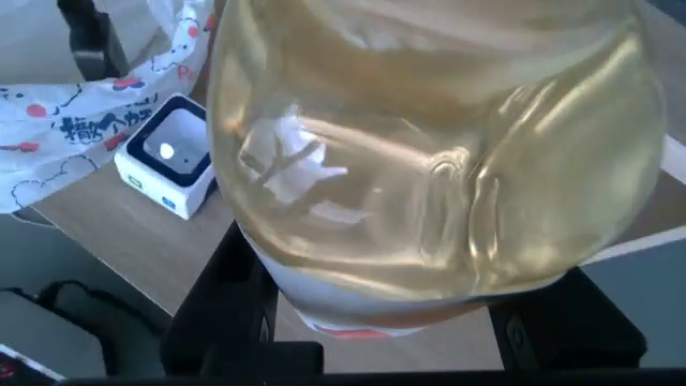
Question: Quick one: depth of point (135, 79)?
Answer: 36.7 centimeters

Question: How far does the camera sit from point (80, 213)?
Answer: 39.1 centimeters

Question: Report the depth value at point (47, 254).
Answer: 96.3 centimeters

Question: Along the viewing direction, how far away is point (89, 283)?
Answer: 95.3 centimeters

